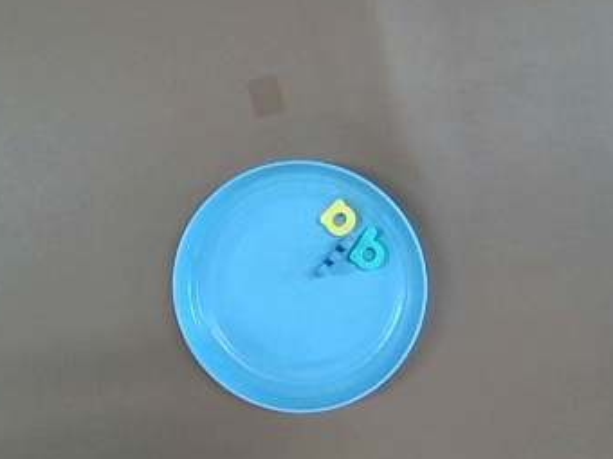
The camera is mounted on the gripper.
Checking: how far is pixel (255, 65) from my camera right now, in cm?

Roughly 55.8cm from the viewpoint.

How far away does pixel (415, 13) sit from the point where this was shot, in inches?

Estimated at 21.5in.

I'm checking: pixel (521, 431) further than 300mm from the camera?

yes

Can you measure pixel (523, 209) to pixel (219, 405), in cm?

About 29.4cm.

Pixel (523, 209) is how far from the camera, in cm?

Approximately 54.9cm.

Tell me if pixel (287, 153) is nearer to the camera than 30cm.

no

